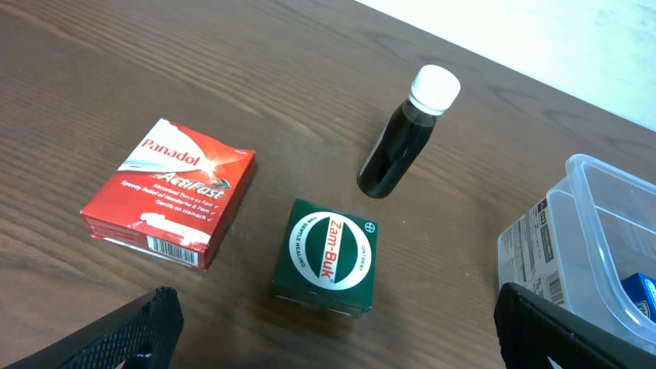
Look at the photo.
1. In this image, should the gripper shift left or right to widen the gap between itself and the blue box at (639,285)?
Left
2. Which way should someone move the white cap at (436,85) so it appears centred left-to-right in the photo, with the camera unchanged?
Left
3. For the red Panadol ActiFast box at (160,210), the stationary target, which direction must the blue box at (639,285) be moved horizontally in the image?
Left
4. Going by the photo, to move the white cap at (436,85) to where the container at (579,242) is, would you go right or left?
Right
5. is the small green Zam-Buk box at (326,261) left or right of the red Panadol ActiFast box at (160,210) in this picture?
Right
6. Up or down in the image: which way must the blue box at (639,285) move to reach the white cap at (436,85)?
Up
